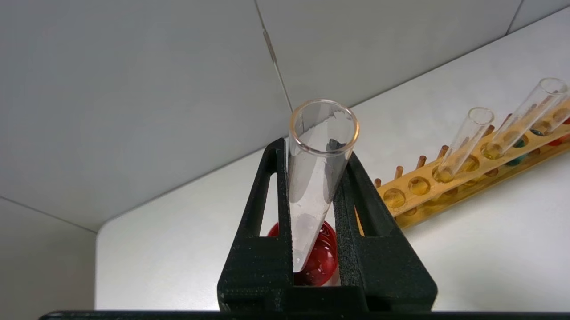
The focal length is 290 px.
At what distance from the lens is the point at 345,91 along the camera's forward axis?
467 millimetres

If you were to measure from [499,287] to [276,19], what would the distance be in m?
0.398

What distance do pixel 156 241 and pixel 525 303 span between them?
1.614 feet

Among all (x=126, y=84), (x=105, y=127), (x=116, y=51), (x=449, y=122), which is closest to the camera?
(x=116, y=51)

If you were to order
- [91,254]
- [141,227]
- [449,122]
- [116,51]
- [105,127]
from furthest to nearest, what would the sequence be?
[91,254]
[141,227]
[449,122]
[105,127]
[116,51]

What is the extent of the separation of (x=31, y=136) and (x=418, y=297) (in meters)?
0.429

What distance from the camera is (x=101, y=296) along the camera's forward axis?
43.7 cm

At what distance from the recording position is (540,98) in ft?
0.794

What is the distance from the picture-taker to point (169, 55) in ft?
1.061

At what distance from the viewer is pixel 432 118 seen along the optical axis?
1.470 feet

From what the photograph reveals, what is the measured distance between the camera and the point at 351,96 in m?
0.481

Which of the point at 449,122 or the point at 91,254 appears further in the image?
the point at 91,254

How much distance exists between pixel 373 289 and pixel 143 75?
1.125ft

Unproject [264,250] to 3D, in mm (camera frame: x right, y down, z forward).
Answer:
(-5, 25, 78)

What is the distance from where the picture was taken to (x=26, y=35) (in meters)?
0.263

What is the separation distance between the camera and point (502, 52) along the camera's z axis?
47.9 cm

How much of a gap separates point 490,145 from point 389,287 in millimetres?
325

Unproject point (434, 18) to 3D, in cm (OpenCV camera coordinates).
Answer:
(22.1, -20.3, 41.3)

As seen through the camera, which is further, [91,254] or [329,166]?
[91,254]

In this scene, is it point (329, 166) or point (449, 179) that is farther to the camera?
point (449, 179)

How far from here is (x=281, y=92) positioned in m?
0.421

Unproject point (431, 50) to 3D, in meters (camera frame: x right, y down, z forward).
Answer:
(0.242, -0.174, 0.463)

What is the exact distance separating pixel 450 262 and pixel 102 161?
18.76 inches
